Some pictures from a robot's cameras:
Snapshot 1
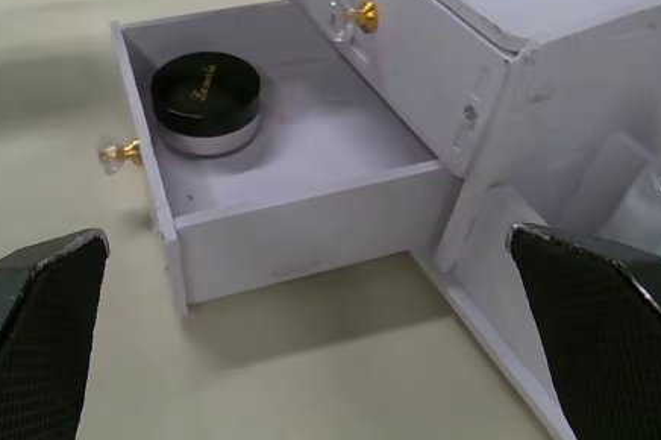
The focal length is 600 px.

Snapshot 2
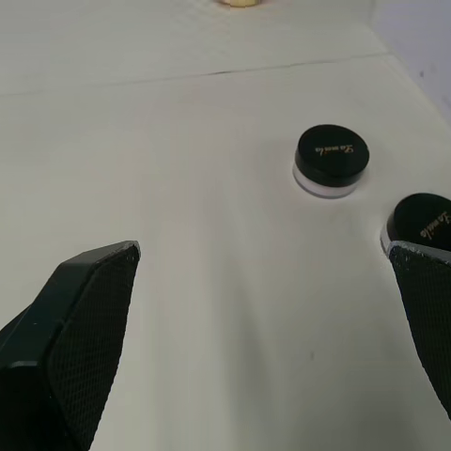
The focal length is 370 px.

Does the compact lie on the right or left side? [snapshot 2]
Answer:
right
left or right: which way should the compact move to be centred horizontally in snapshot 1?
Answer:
right
